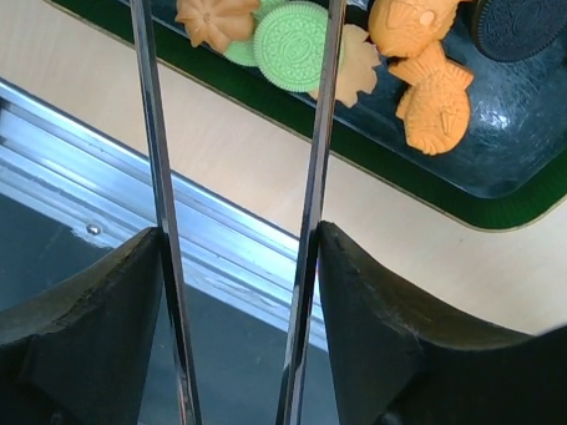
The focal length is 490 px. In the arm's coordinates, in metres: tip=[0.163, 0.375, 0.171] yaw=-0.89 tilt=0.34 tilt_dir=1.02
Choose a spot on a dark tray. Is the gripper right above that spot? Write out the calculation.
Dark tray: pixel (538, 137)
Where the gripper would land: (274, 86)
Error right in the image: about 0.144 m
Error up in the image: about -0.035 m
Image right, in the arm's axes = (cos(yaw), sin(yaw)) = (cos(-0.89), sin(-0.89)) = (0.629, -0.777)
Image up, in the arm's axes = (-sin(yaw), cos(yaw)) = (0.777, 0.629)
Move = error right * image right + error up * image up = 0.144 * (0.629, -0.777) + (-0.035) * (0.777, 0.629) = (0.063, -0.134) m
New position = tip + move = (0.163, 0.375) + (0.063, -0.134) = (0.226, 0.241) m
Length of the move = sqrt(0.063^2 + (-0.134)^2) = 0.148 m
Lined up (within 0.02 m)? 0.148 >= 0.02, so no
